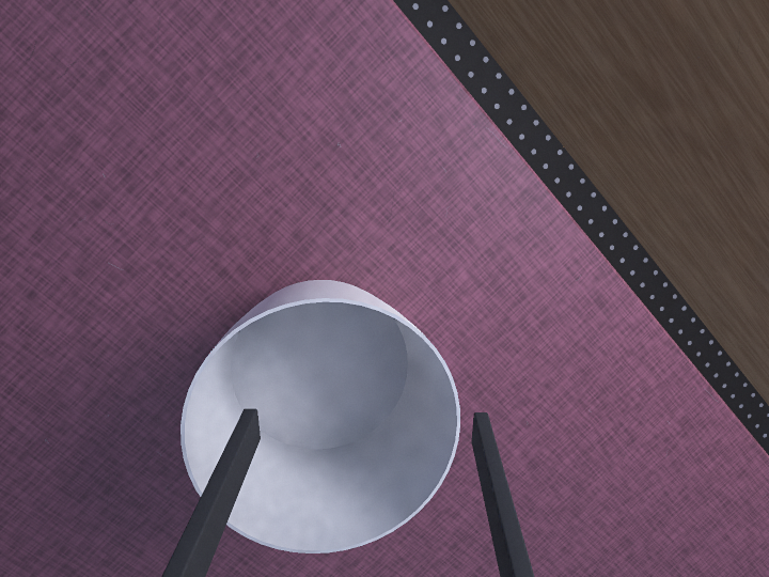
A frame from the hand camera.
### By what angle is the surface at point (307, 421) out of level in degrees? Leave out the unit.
0

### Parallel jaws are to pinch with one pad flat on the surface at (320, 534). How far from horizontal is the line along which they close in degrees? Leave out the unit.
3

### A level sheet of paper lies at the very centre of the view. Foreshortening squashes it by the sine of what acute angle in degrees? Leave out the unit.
75

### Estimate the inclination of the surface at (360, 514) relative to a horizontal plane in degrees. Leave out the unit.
86

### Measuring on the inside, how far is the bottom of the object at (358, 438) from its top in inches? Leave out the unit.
2.8

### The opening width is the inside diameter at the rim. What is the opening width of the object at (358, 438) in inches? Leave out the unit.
4.4

